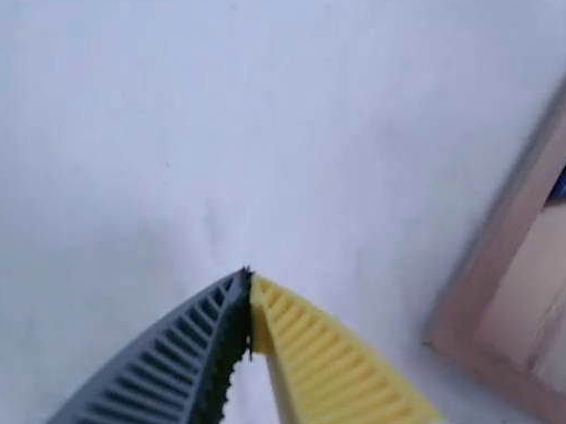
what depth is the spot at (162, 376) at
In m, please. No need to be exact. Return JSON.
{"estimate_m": 0.09}

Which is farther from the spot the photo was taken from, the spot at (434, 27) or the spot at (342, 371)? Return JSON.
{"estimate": "spot at (434, 27)"}

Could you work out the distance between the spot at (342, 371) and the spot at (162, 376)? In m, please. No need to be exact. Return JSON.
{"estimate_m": 0.03}

